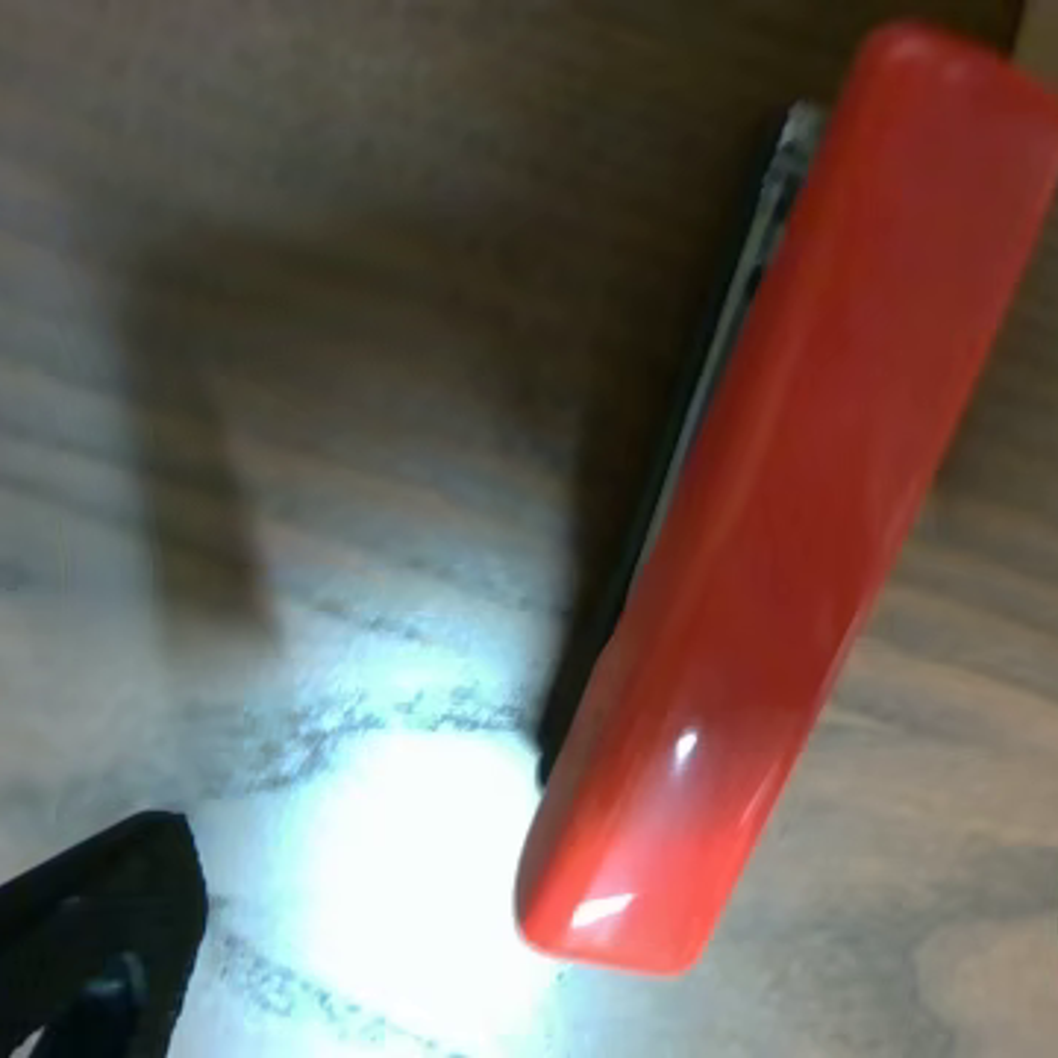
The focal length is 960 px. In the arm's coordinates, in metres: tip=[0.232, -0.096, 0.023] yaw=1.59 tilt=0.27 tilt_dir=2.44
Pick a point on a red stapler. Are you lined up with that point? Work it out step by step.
Red stapler: pixel (903, 192)
Spot straight below the gripper: (610, 841)
Error right in the image ≈ 0.022 m
Error up in the image ≈ 0.064 m
Image right, in the arm's axes = (cos(yaw), sin(yaw)) = (cos(1.59), sin(1.59)) = (-0.019, 1.000)
Image up, in the arm's axes = (-sin(yaw), cos(yaw)) = (-1.000, -0.019)
Move = error right * image right + error up * image up = 0.022 * (-0.019, 1.000) + 0.064 * (-1.000, -0.019) = (-0.064, 0.021) m
New position = tip + move = (0.232, -0.096) + (-0.064, 0.021) = (0.168, -0.075) m
Distance to move = sqrt((-0.064)^2 + 0.021^2) = 0.067 m
Lined up (within 0.02 m)? 0.067 >= 0.02, so no
